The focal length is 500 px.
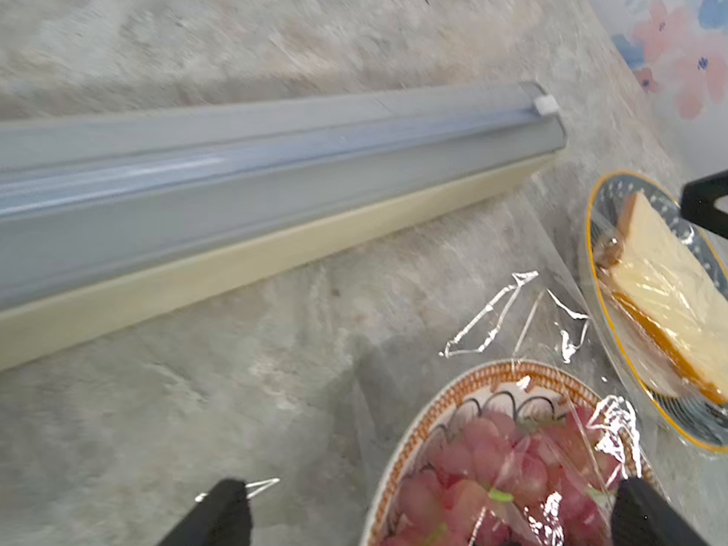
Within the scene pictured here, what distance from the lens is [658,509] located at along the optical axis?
8.1cm

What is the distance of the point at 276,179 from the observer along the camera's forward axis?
0.188 m

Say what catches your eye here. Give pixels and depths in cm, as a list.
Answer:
- red grapes (473, 455): 21.4 cm
- sandwich (681, 301): 33.0 cm

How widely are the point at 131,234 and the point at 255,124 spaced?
5.9 cm

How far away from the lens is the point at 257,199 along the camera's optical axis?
18.3cm

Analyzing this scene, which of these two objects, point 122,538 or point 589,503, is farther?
point 589,503

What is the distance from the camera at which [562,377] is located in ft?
0.842

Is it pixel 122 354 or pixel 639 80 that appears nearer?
pixel 122 354

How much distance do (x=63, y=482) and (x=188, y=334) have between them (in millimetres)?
57

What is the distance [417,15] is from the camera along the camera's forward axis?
368mm

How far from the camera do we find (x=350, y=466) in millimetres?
231

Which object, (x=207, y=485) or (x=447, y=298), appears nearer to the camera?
(x=207, y=485)

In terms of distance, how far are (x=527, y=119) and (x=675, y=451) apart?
0.249 metres

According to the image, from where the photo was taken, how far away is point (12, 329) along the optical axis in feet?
0.500

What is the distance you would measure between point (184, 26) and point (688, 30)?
1.902 feet

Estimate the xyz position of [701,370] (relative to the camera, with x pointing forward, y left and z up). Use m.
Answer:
(0.319, -0.230, -0.063)

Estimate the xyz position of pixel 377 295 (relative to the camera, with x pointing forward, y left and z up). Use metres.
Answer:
(0.266, -0.009, -0.010)

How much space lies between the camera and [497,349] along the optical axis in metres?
0.295
